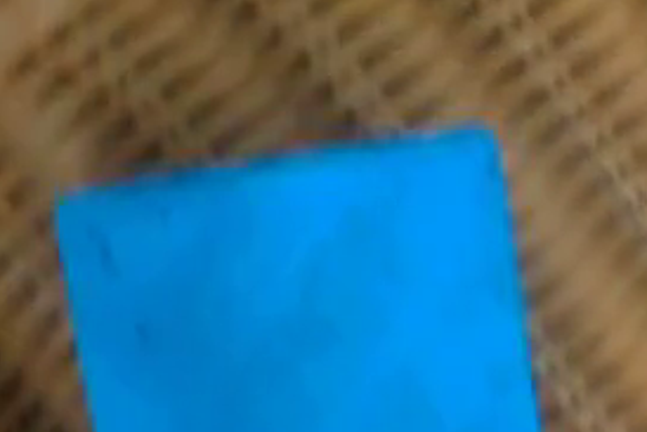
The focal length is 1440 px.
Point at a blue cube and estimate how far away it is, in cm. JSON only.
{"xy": [303, 322], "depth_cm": 15.9}
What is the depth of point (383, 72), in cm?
21.5
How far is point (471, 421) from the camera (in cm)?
16.1
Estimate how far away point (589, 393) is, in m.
0.220
